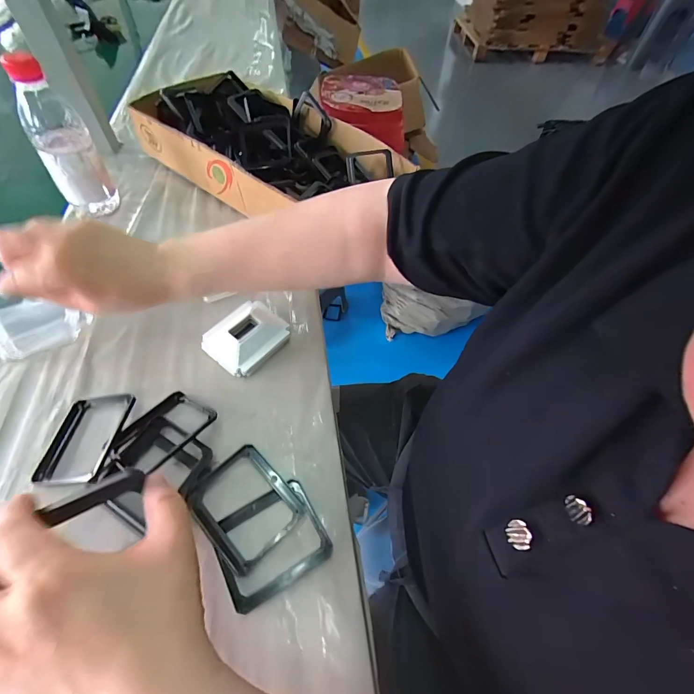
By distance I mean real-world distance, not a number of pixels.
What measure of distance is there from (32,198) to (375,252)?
93.7 cm

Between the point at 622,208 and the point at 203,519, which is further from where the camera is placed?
the point at 203,519

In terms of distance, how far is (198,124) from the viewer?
54.9 centimetres

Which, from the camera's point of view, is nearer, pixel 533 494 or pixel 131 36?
pixel 533 494

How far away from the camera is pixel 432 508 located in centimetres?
27.1

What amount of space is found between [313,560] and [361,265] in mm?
255

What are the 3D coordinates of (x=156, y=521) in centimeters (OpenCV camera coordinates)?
(-10.5, 9.6, 19.2)

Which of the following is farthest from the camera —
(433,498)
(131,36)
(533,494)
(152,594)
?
(131,36)

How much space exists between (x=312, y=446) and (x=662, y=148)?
1.000 feet

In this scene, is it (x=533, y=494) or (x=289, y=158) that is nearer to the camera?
(x=533, y=494)

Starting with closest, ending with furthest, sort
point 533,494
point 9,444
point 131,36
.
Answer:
1. point 533,494
2. point 9,444
3. point 131,36

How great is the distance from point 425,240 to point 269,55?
124.2cm

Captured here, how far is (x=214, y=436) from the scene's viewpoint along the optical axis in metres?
0.33

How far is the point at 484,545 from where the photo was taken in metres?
0.20

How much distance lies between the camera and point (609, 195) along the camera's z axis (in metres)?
0.18

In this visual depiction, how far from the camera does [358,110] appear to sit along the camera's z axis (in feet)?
3.76

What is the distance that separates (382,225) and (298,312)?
14.9cm

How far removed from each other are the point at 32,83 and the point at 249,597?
1.861ft

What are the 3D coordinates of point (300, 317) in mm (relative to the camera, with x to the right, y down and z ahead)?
(-54, -34, 404)

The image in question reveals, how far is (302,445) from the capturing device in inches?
12.72

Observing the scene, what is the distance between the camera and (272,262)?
0.32 m

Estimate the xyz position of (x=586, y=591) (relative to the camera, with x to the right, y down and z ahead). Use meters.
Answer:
(0.113, 0.115, 0.163)

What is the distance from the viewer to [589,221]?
7.30 inches
